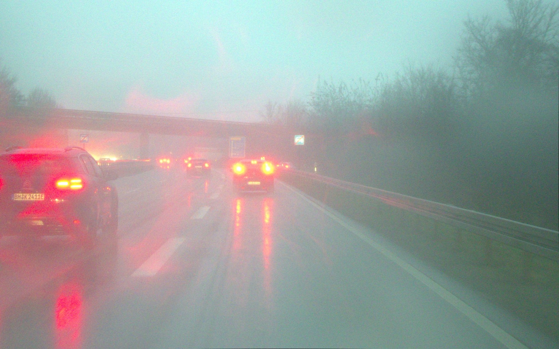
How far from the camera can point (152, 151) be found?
64.3m

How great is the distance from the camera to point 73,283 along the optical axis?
14.6 metres

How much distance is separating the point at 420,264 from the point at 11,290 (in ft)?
19.2

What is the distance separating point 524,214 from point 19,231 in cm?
2689

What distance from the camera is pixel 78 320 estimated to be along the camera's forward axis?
14562mm

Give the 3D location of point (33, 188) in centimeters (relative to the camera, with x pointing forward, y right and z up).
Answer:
(1443, -353, -25)

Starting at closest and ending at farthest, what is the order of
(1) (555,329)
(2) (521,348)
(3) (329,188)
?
(2) (521,348)
(1) (555,329)
(3) (329,188)

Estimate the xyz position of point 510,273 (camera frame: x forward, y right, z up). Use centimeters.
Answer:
(1279, 299, -130)

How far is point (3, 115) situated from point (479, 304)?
25.3 feet

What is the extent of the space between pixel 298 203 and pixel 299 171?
200cm

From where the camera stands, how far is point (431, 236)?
18757mm

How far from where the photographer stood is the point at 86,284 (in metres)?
14.6

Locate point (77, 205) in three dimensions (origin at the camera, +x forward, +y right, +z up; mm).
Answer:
(14608, -2927, -505)

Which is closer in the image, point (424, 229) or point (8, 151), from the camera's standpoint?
point (8, 151)

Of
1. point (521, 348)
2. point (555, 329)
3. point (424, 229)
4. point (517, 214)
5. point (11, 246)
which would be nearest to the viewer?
point (521, 348)

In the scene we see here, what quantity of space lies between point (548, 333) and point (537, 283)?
2.97 m

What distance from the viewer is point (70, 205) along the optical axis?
14578 millimetres

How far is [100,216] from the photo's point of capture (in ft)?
47.9

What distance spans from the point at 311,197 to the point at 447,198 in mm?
15467

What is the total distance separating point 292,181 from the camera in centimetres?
6382

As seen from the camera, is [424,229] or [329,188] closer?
[424,229]

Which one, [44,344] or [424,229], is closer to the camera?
[44,344]

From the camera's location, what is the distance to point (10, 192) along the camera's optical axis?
1444 centimetres
